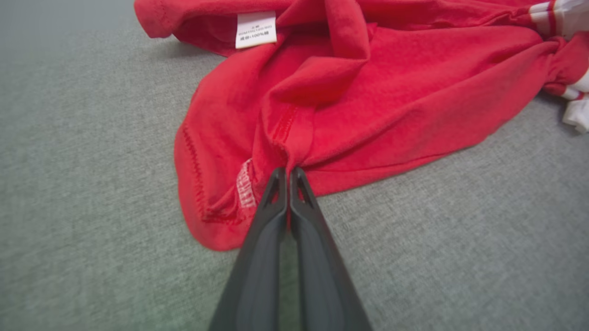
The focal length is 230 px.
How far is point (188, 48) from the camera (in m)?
0.174
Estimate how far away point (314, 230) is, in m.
0.068
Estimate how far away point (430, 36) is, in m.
0.149
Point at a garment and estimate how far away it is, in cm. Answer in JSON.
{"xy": [389, 79], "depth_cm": 14.0}
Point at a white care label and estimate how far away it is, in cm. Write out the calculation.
Position in the image: (256, 23)
Endpoints: (237, 31), (275, 27)
Size in pixels = sqrt((275 - 237)^2 + (31 - 27)^2) = 38 px
Physical size: about 2.5 cm
Distance = focal length * physical size / size in pixels = 230 * 2.5 / 38 = 15.1 cm
